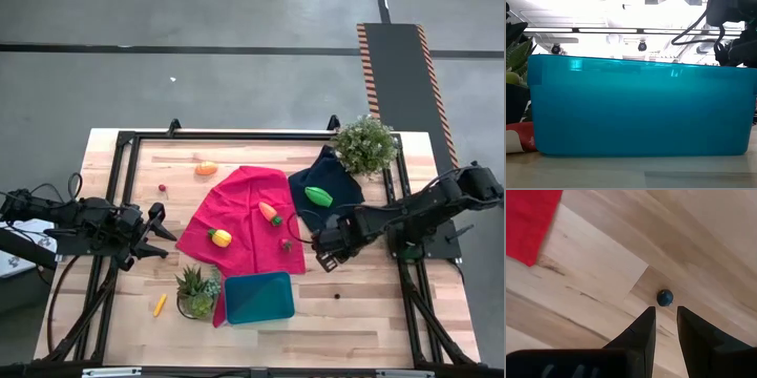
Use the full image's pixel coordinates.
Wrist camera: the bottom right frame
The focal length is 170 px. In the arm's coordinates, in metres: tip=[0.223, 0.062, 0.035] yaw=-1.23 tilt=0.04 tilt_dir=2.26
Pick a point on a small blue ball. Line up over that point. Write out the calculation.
Small blue ball: pixel (664, 297)
Going straight down, the gripper lands at: (666, 284)
Error right in the picture ≈ -0.001 m
Error up in the picture ≈ -0.008 m
Picture right, in the arm's axes = (cos(yaw), sin(yaw)) = (cos(-1.23), sin(-1.23)) = (0.334, -0.942)
Picture up, in the arm's axes = (-sin(yaw), cos(yaw)) = (0.942, 0.334)
Move = error right × picture right + error up × picture up = -0.001 × (0.334, -0.942) + (-0.008) × (0.942, 0.334) = (-0.008, -0.002) m
Goal = tip + move = (0.223, 0.062) + (-0.008, -0.002) = (0.215, 0.060) m
Length of the move = √((-0.008)² + (-0.002)²) = 0.008 m
Lined up to begin with (within 0.02 m)? 0.008 < 0.02, so yes
